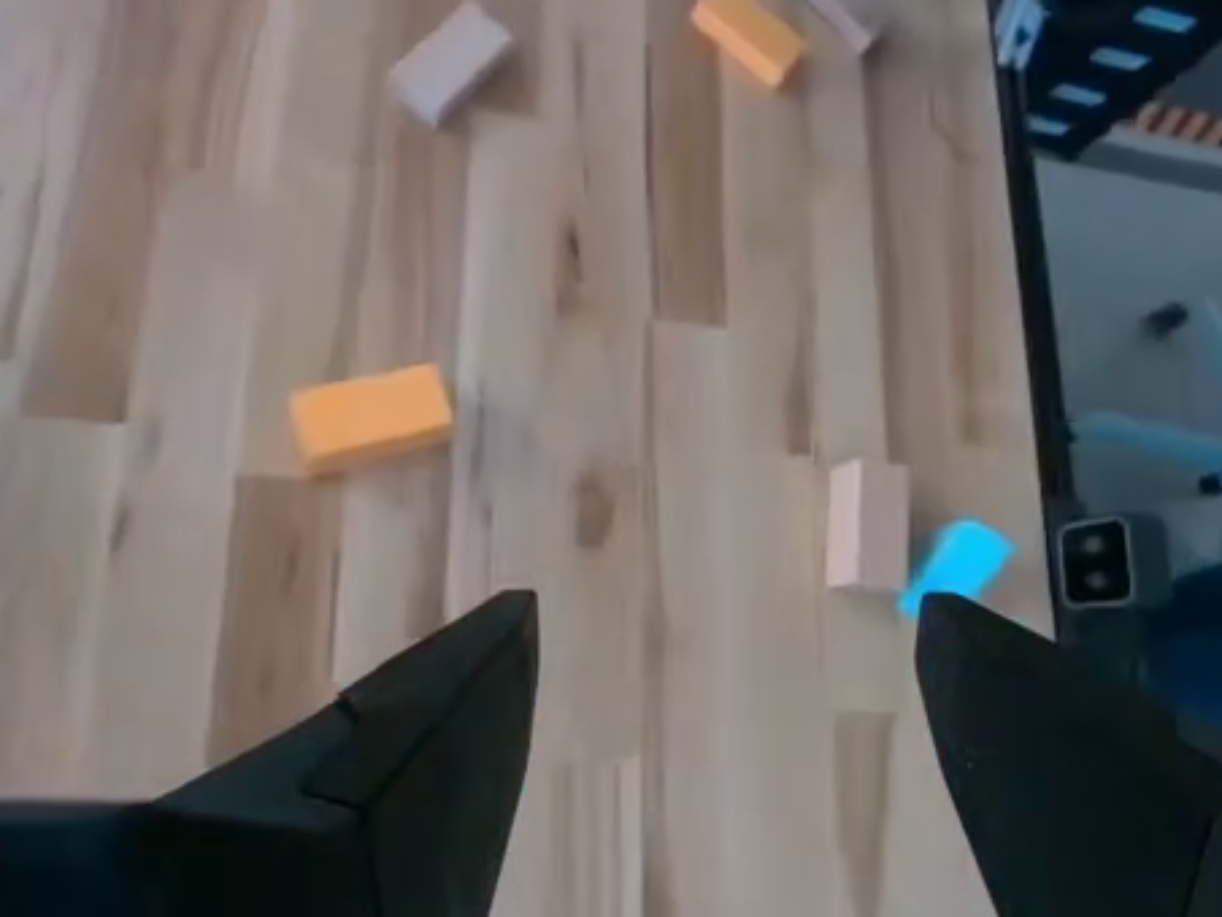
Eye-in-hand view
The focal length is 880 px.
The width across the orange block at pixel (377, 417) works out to 3.2 cm.
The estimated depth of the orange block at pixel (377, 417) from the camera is 35.6 cm.
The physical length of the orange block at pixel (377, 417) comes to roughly 6.2 cm.
